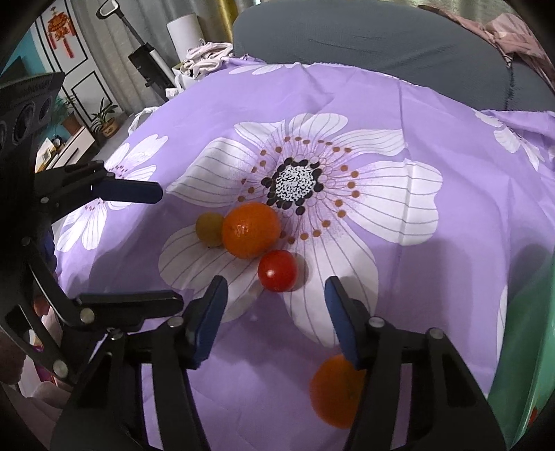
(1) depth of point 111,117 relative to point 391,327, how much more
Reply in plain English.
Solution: Behind point 391,327, at a greater camera distance, sits point 111,117, by 1406 millimeters.
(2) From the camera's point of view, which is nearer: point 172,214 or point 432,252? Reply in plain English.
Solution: Weighing point 172,214 against point 432,252 for camera distance, the nearer is point 432,252.
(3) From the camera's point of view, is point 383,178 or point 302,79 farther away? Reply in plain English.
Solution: Checking point 302,79 against point 383,178, the farther from the camera turns out to be point 302,79.
